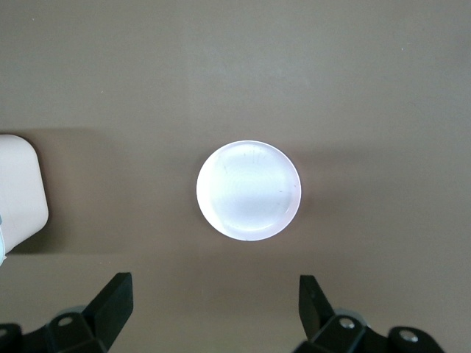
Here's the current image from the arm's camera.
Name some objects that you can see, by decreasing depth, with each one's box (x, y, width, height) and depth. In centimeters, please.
white round plate: [196, 140, 105, 100]; 51.5 cm
white plastic container: [0, 135, 49, 130]; 48.4 cm

